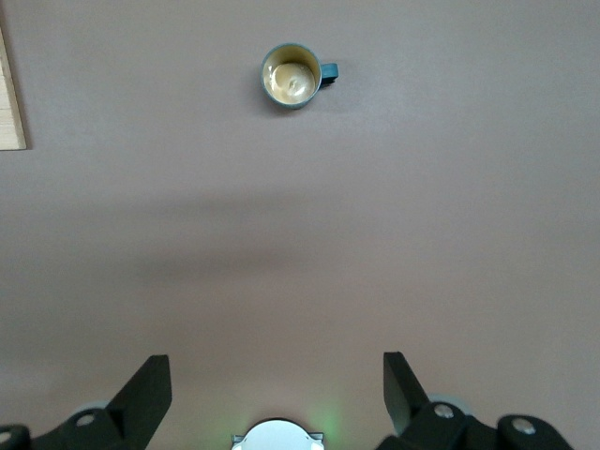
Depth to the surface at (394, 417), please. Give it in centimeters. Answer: ~13.3 cm
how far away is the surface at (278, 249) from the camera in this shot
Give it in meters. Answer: ~0.645 m
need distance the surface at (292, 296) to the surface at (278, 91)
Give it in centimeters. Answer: ~35.5 cm
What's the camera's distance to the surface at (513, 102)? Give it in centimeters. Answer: ~58.8 cm
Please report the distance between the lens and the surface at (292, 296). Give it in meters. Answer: ~0.664 m
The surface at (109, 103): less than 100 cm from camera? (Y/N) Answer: Y
